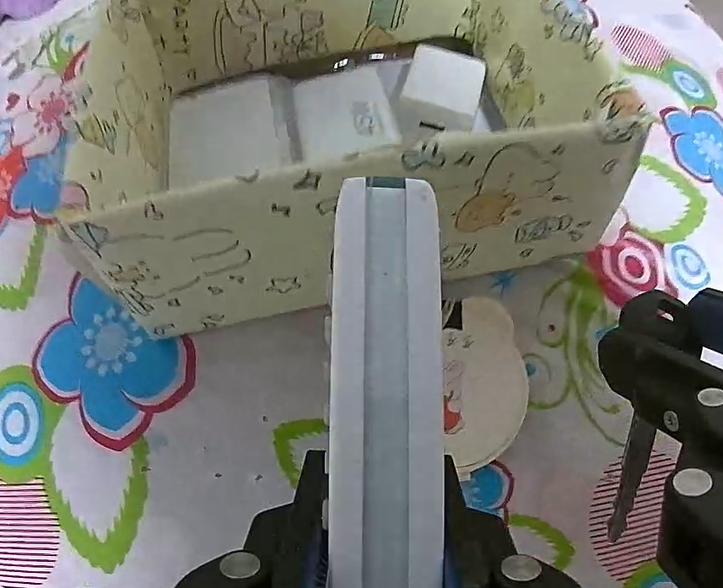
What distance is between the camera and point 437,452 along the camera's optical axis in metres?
0.085

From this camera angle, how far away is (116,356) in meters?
0.217

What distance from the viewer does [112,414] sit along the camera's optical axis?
20.7 centimetres

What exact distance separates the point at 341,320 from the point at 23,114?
1.067 feet

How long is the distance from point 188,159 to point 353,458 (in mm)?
176

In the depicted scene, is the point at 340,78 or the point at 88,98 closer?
the point at 88,98

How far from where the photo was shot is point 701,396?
8.9cm

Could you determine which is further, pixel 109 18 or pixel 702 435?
pixel 109 18

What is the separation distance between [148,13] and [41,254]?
5.34 inches

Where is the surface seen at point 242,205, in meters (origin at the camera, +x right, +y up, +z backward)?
(-0.033, 0.025, -0.142)

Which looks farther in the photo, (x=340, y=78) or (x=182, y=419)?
(x=340, y=78)

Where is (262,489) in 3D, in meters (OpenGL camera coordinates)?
(-0.040, -0.078, -0.196)

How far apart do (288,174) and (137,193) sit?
3.12 inches

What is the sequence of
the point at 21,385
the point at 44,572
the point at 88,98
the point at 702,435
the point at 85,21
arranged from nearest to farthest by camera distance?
the point at 702,435 < the point at 88,98 < the point at 44,572 < the point at 21,385 < the point at 85,21

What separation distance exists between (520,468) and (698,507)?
0.145 metres

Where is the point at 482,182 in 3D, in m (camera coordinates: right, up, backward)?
(0.037, 0.035, -0.154)

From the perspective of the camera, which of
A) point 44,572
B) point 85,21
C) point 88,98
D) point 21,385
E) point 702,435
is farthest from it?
point 85,21

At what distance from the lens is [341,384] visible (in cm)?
8.8

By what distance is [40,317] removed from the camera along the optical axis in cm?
22.5

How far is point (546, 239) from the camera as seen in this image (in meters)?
0.201

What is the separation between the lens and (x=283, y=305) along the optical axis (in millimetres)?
209

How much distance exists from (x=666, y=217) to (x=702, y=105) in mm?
126

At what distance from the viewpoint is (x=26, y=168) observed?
0.868ft
